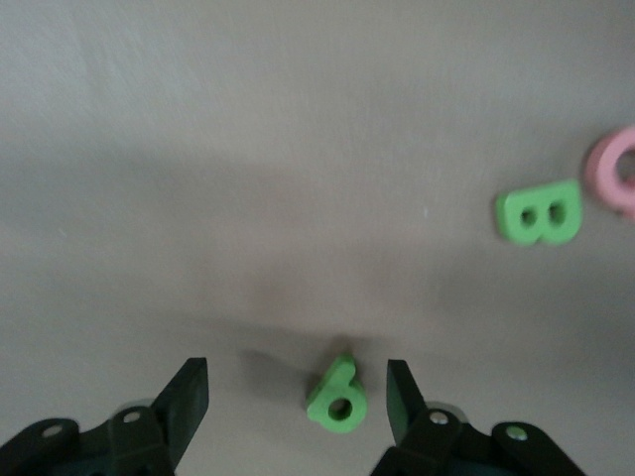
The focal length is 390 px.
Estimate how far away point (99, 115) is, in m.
0.154
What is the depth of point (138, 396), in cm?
17.5
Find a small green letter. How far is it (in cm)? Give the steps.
Pixel: (337, 397)
Opposite edges: (320, 379), (365, 412)
Apparent size = sqrt((365 - 320)^2 + (412 - 379)^2) = 56 px
Real size ≈ 2.4 cm
Distance from the camera = focal length * real size / apparent size = 390 * 2.4 / 56 = 16.7 cm
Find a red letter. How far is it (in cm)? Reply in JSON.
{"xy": [615, 183], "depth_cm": 15.3}
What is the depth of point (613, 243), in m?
0.165
